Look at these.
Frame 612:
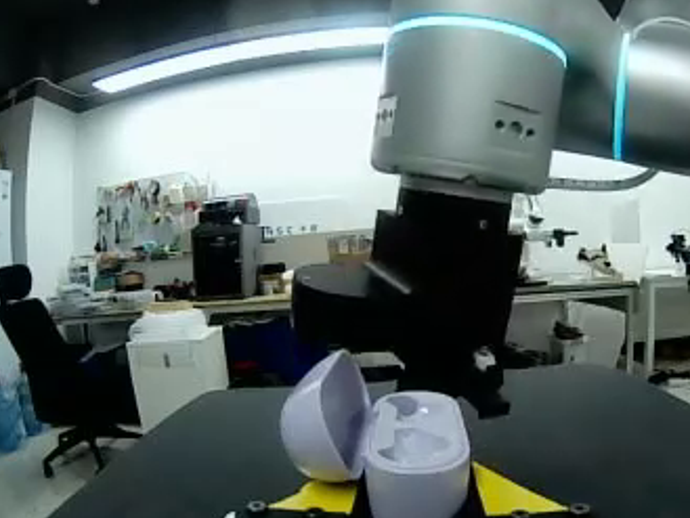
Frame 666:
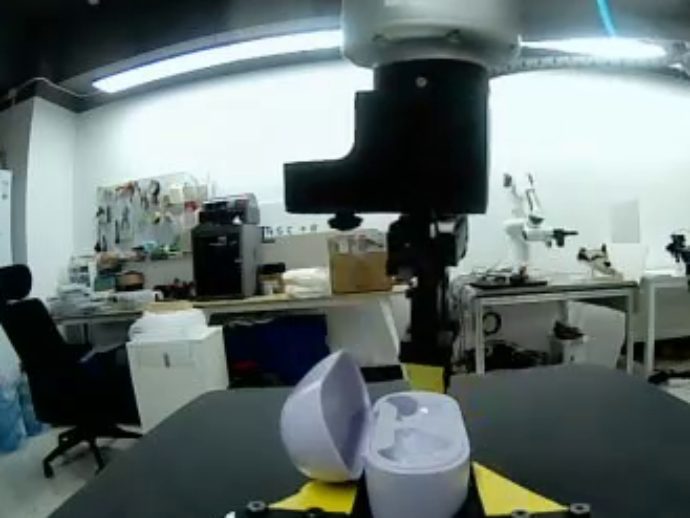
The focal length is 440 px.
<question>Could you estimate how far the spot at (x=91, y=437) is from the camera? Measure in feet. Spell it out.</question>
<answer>six feet</answer>
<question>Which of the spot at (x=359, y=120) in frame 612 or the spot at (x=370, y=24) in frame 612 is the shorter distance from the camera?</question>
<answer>the spot at (x=370, y=24) in frame 612</answer>
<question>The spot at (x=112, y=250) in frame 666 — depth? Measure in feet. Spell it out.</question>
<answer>eleven feet</answer>
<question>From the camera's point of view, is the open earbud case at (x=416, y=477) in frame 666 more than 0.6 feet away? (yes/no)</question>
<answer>no</answer>
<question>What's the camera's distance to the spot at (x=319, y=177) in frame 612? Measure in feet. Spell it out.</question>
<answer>ten feet</answer>
